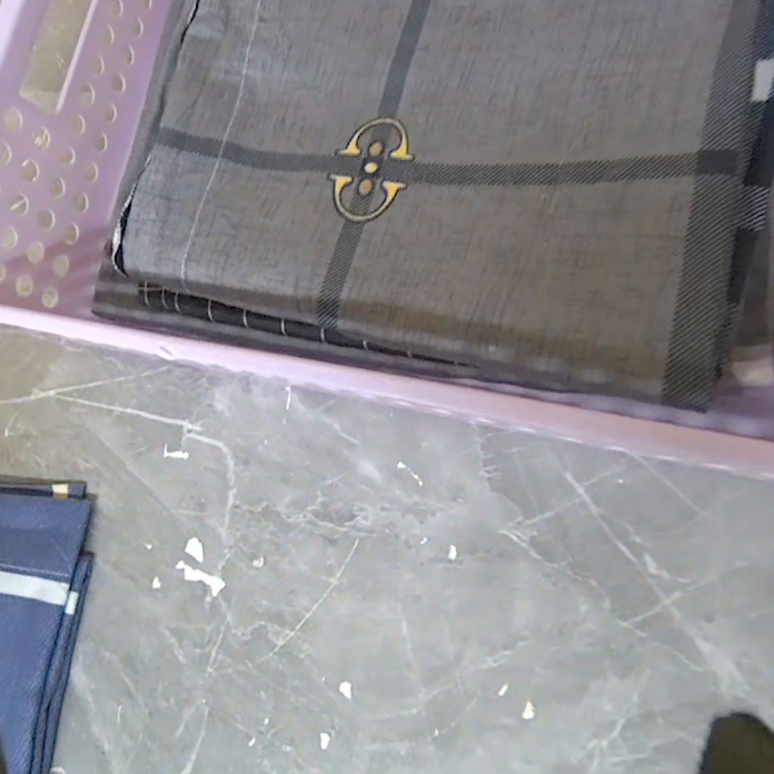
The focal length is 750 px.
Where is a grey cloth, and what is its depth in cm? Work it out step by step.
Pixel: (443, 165)
Opposite edges: (187, 24), (752, 107)
Size in pixels = sqrt((752 - 187)^2 + (107 - 24)^2) = 571 px
Real size: about 21.8 cm
Distance from the camera = focal length * real size / size in pixels = 750 * 21.8 / 571 = 28.6 cm
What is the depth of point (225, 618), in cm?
29.6
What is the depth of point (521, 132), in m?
0.26
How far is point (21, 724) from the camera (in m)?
0.30
